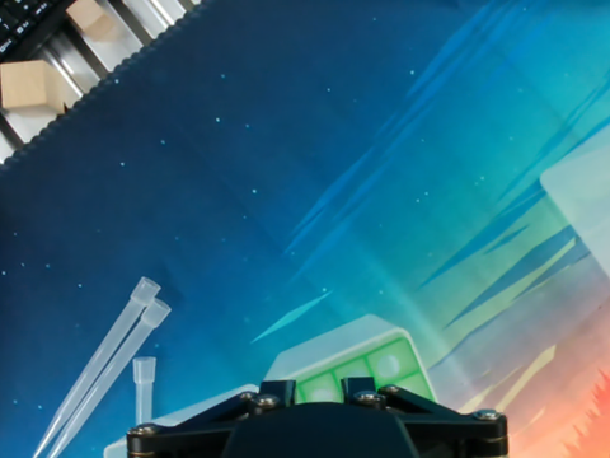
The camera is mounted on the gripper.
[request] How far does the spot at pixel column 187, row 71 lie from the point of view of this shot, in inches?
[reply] 16.8
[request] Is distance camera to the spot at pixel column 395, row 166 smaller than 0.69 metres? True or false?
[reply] true
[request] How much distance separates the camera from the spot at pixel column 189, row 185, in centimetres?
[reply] 42.3
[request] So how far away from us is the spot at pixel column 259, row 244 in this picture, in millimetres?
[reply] 420
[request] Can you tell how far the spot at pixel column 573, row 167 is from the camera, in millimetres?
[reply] 371
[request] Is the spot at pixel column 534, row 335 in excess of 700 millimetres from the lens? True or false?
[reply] false
